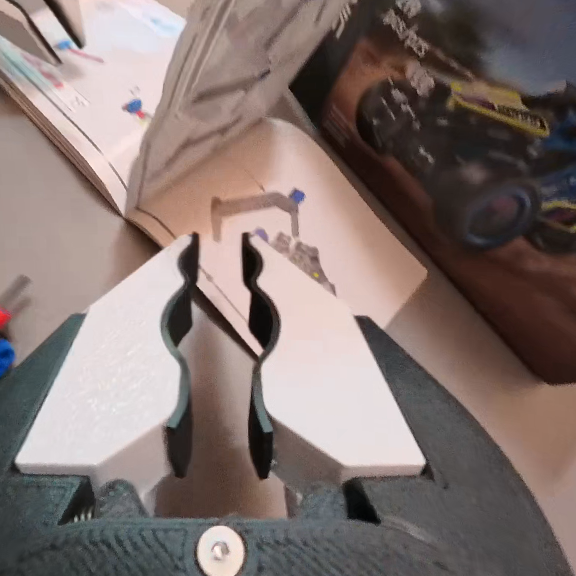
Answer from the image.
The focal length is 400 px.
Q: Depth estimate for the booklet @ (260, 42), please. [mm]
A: Around 143 mm.
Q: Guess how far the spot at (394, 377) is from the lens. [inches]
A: Approximately 3.3 in.
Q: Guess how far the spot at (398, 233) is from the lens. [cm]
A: Close to 24.2 cm.
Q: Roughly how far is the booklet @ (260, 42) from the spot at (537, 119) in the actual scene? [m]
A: It comes to 0.105 m.
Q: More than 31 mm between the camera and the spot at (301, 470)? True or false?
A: True
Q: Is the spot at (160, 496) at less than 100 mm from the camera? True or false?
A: False
